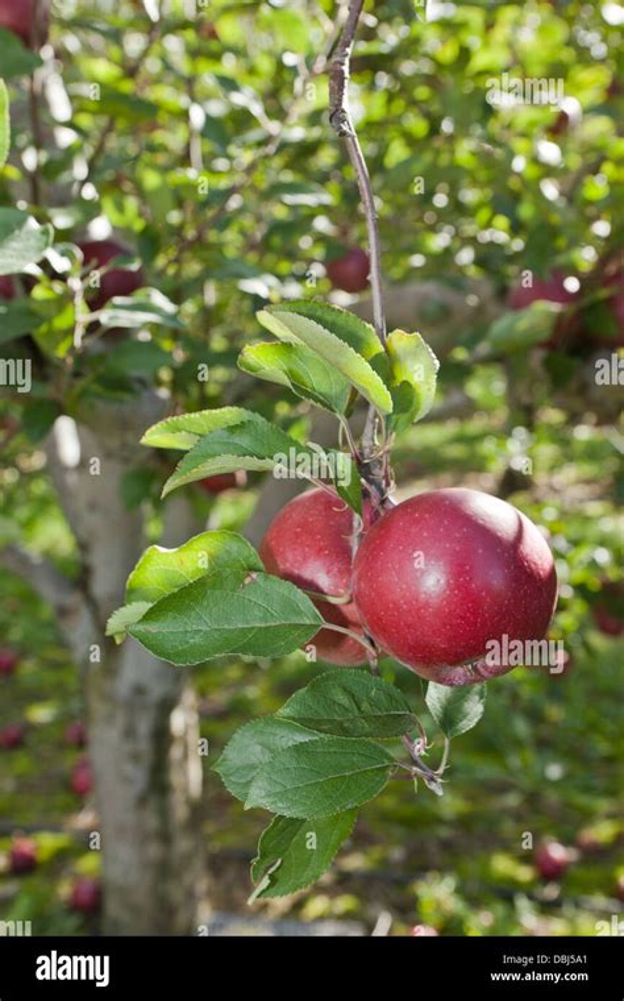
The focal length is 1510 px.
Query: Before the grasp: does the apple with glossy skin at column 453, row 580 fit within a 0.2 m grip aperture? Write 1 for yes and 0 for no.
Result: 1
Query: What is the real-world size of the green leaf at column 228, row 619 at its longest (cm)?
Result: 7.1 cm
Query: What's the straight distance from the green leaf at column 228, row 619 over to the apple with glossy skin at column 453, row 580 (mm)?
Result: 86 mm
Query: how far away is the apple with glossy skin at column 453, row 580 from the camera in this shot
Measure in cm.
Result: 56.8 cm
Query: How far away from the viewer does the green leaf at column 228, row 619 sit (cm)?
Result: 57.0 cm
